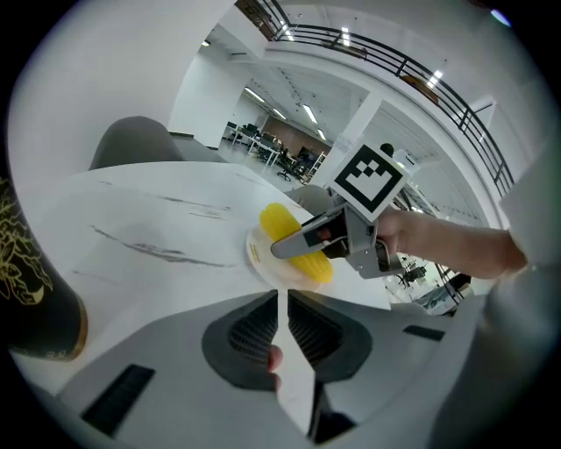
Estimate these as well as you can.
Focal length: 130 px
Question: How far would I have to move to get from the plate at (x=260, y=259) to the cob at (x=282, y=225) in a straight line?
Answer: 0.059 m.

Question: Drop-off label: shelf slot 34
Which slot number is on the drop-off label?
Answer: The drop-off label gives slot 34.

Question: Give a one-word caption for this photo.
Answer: Grasping

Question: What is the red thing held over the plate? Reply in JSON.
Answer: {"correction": "The thing held over the plate is yellow, not red.", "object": "looks like a corn cob"}

Question: how far apart the spot at (x=182, y=310) and the spot at (x=267, y=342)
Answer: 0.084 m.

Question: Which of the plate at (x=260, y=259) and the spot at (x=252, y=153) is the camera farther from?
Answer: The spot at (x=252, y=153).

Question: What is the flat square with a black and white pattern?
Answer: It is a fiducial marker tag mounted on a gripper.

